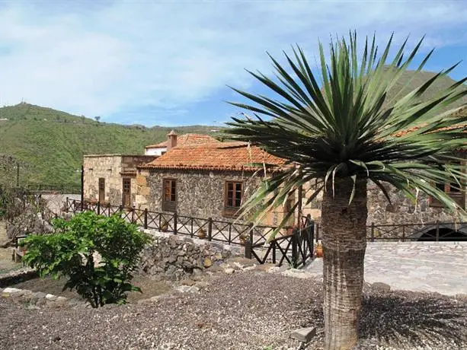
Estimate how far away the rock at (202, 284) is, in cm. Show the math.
Endpoints: (193, 286), (209, 283)
True size ≈ 31.3 cm
Size in the image = √((209 − 193)² + (286 − 283)²) = 16 px
Focal length ≈ 400 px
Distance = focal length × true size ÷ size in the image = 400 × 31.3 ÷ 16 = 782.5 cm
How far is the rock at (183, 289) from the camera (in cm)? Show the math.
Endpoints: (175, 289), (190, 289)
True size ≈ 29.0 cm
Size in the image = 190 − 175 = 15 px
Distance = focal length × true size ÷ size in the image = 400 × 29.0 ÷ 15 = 773.3 cm
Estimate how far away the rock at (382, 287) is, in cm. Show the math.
Endpoints: (370, 286), (390, 288)
True size ≈ 37.2 cm
Size in the image = √((390 − 370)² + (288 − 286)²) = 20 px
Distance = focal length × true size ÷ size in the image = 400 × 37.2 ÷ 20 = 744.0 cm
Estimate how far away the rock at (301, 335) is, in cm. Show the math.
Endpoints: (290, 335), (315, 333)
True size ≈ 31.9 cm
Size in the image = √((315 − 290)² + (335 − 333)²) = 25 px
Distance = focal length × true size ÷ size in the image = 400 × 31.9 ÷ 25 = 510.4 cm
